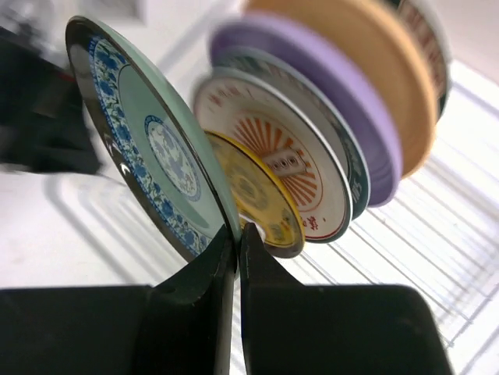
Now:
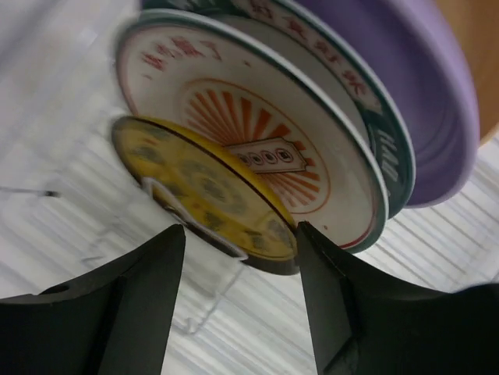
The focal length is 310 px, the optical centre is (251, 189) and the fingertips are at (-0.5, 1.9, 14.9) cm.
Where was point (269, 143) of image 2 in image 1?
[283, 152]
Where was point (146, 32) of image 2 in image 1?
[213, 83]
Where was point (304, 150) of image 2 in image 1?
[303, 156]
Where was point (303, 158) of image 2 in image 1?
[304, 162]
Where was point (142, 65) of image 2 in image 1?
[211, 102]
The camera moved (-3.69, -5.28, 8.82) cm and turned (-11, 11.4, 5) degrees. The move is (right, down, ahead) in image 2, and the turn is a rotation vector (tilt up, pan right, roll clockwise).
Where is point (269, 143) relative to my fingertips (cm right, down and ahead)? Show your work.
Match in image 1: (283, 152)
Lens distortion: small
Without the rotation = (283, 152) rotated by (11, -11.4, -5) degrees = (215, 89)
Disparity in x = 215 − 269 = -54 px
Pixels from centre = 215 − 251 = -36 px
Depth = (focal length × move right − pixels from centre × move ahead) ÷ disparity = (310 × (-3.69) − (-36) × 8.82) ÷ (-54) = (-1143.9 − (-317.52)) ÷ (-54) = -826.38 ÷ (-54) = 15.3 cm
Right of the camera = (x − centre x) × depth ÷ focal length = (269 − 251) × 15.3 ÷ 310 = 0.9 cm
Down from the camera = (y − centre y) × depth ÷ focal length = (143 − 189) × 15.3 ÷ 310 = -2.3 cm
From the fingertips = (right, down, depth) − fingertips = (0.9, -2.3, 15.3) − (-0.5, 1.9, 14.9) = (1.4, -4.2, 0.4) cm
Would closing now pinch that exact spot? no
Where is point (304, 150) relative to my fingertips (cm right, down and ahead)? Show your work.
Match in image 1: (303, 156)
Lens distortion: small
Without the rotation = (303, 156) rotated by (11, -11.4, -5) degrees = (236, 93)
Disparity in x = 236 − 304 = -68 px
Pixels from centre = 236 − 251 = -15 px
Depth = (focal length × move right − pixels from centre × move ahead) ÷ disparity = (310 × (-3.69) − (-15) × 8.82) ÷ (-68) = (-1143.9 − (-132.3)) ÷ (-68) = -1011.6 ÷ (-68) = 14.9 cm
Right of the camera = (x − centre x) × depth ÷ focal length = (304 − 251) × 14.9 ÷ 310 = 2.5 cm
Down from the camera = (y − centre y) × depth ÷ focal length = (150 − 189) × 14.9 ÷ 310 = -1.9 cm
From the fingertips = (right, down, depth) − fingertips = (2.5, -1.9, 14.9) − (-0.5, 1.9, 14.9) = (3.0, -3.8, 0.0) cm
Would closing now pinch that exact spot? no
